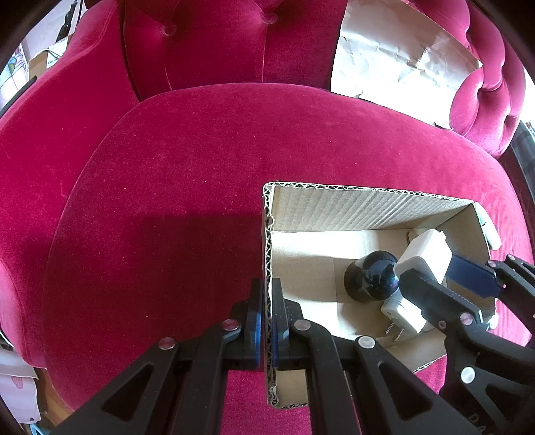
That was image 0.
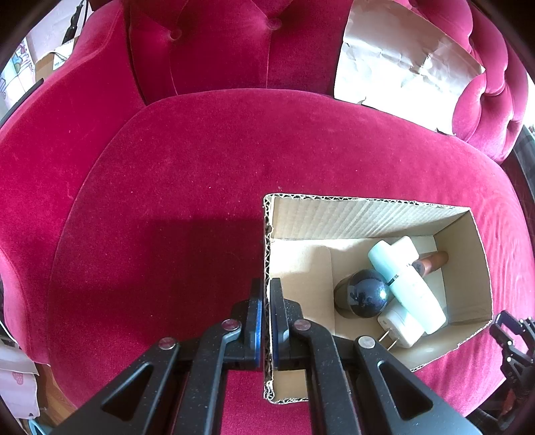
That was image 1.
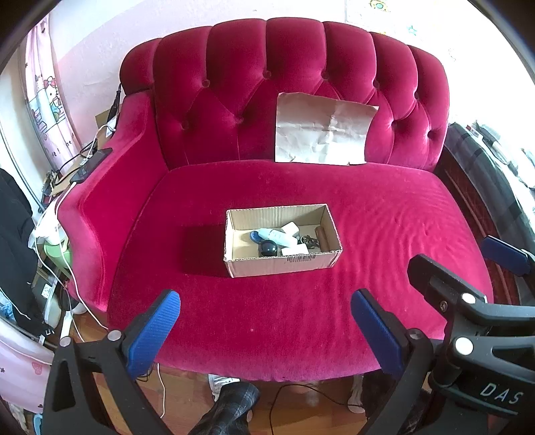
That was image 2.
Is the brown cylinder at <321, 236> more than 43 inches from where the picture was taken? no
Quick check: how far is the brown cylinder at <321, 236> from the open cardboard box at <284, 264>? Straight-line distance, the brown cylinder at <321, 236> to the open cardboard box at <284, 264>: 4.6 inches.
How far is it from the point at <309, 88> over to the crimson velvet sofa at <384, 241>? As the crow flies, the point at <309, 88> to the crimson velvet sofa at <384, 241> is 19.2 inches.
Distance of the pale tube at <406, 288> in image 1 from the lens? From where the picture was taken, the pale tube at <406, 288> in image 1 is about 5.1 inches away.
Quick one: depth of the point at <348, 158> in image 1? Relative to the camera, the point at <348, 158> in image 1 sits at a depth of 9.1 inches.
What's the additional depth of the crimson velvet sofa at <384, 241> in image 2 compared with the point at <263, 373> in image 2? The difference in camera distance, the crimson velvet sofa at <384, 241> in image 2 minus the point at <263, 373> in image 2, is 4.7 inches.
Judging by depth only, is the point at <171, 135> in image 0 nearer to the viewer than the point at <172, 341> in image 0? no
